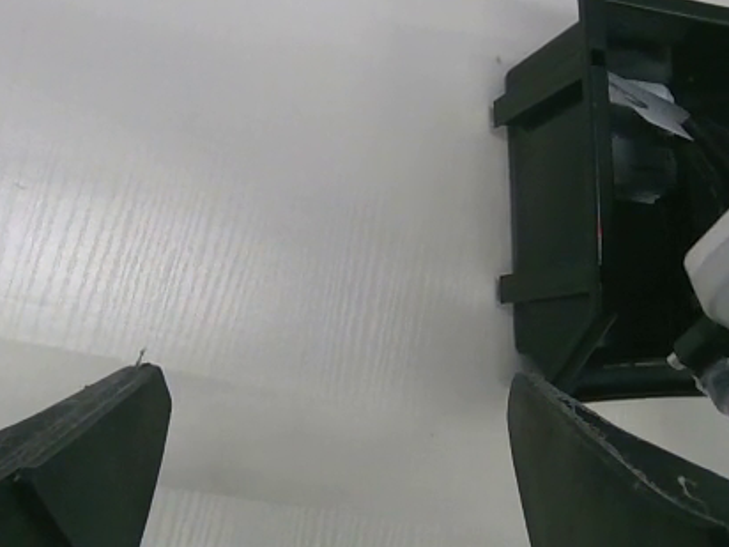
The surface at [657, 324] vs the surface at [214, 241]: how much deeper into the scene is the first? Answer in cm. 6.1
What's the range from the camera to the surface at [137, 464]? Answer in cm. 12.6
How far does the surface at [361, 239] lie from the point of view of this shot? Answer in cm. 33.3
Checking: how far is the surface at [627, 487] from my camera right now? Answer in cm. 8.2
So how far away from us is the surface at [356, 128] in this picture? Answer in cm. 34.0
